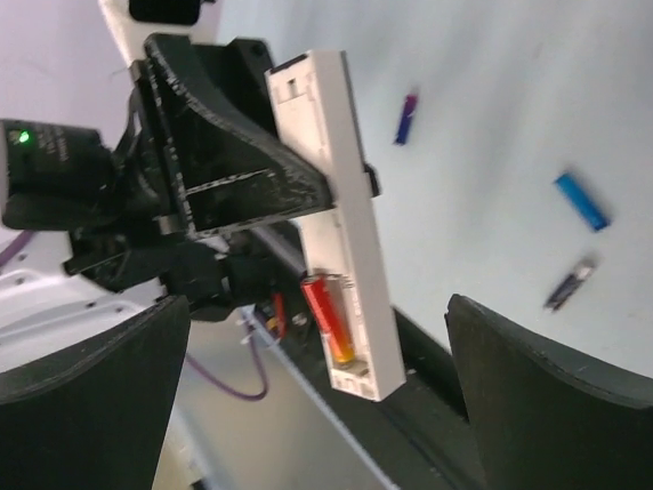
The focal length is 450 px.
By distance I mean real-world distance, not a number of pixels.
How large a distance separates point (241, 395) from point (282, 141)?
1.799ft

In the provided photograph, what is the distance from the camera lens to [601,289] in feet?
0.941

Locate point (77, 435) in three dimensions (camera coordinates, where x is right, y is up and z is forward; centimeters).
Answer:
(-4.6, -3.5, 8.0)

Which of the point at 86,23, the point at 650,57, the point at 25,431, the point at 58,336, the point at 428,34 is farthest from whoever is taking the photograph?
the point at 86,23

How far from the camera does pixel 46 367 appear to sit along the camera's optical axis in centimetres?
8.5

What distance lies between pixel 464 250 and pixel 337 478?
1.030 feet

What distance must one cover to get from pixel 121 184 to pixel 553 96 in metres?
0.290

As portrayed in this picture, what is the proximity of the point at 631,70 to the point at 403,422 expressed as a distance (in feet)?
1.093

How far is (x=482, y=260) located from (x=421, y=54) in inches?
7.13

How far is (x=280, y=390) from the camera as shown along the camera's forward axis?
1.915 ft

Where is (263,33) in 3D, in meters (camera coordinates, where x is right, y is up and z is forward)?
(-0.079, 0.263, 0.555)

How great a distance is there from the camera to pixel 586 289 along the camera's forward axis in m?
0.294

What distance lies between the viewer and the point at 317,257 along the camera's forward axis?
202 millimetres

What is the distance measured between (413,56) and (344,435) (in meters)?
0.392

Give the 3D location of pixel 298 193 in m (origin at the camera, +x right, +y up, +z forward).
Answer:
(-0.012, 0.021, 0.184)

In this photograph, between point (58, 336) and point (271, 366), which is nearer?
point (58, 336)

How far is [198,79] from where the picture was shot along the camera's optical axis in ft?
0.689

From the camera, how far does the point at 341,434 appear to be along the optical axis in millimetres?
494

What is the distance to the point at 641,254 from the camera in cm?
26.9

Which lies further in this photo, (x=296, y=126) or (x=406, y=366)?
(x=406, y=366)

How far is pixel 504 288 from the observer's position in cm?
33.8

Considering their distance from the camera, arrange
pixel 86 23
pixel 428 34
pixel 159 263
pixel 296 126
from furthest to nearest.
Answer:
pixel 86 23
pixel 428 34
pixel 159 263
pixel 296 126

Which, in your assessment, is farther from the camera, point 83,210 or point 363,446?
point 363,446
